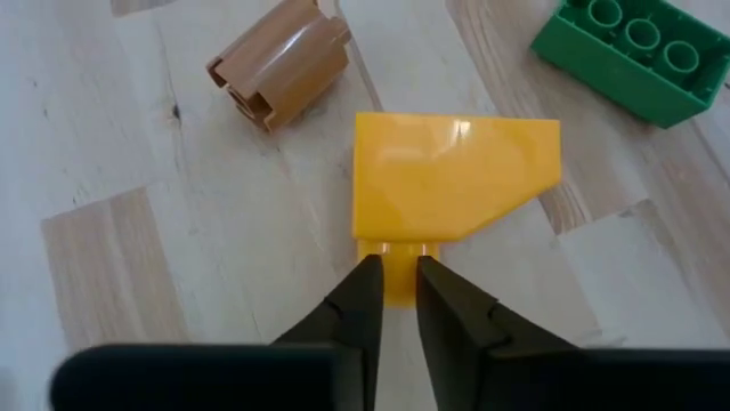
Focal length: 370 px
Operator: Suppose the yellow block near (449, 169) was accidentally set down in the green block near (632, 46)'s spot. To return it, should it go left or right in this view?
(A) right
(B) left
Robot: B
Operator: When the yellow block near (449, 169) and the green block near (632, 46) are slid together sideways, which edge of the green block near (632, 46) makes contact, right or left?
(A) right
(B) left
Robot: B
